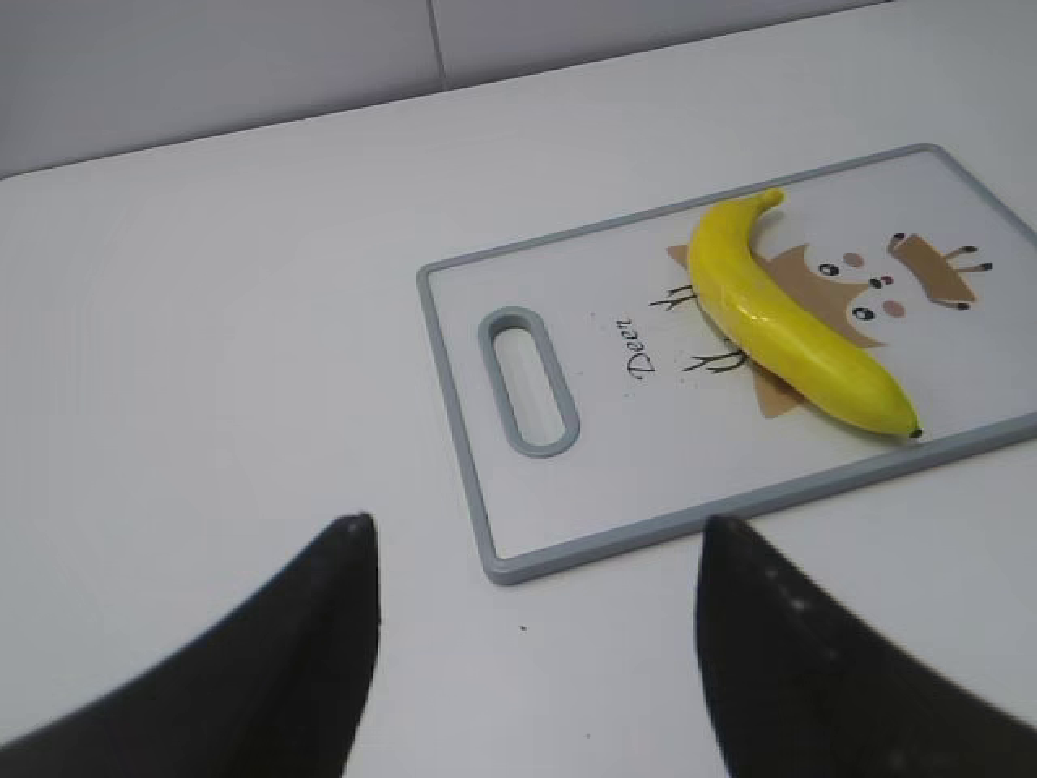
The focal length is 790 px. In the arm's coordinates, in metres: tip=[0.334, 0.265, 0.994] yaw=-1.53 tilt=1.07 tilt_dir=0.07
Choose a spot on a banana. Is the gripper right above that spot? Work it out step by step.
Banana: at (783, 336)
Going straight down, the gripper lands: below the image
Error right in the image ≈ 0.119 m
Error up in the image ≈ 0.226 m
Image right, in the arm's axes = (cos(yaw), sin(yaw)) = (cos(-1.53), sin(-1.53)) = (0.041, -0.999)
Image up, in the arm's axes = (-sin(yaw), cos(yaw)) = (0.999, 0.041)
Move = error right × image right + error up × image up = 0.119 × (0.041, -0.999) + 0.226 × (0.999, 0.041) = (0.231, -0.110) m
Goal = tip + move = (0.334, 0.265) + (0.231, -0.110) = (0.565, 0.155) m
Length of the move = √(0.231² + (-0.110)²) = 0.256 m
Lined up (within 0.02 m)? 0.256 ≥ 0.02, so no
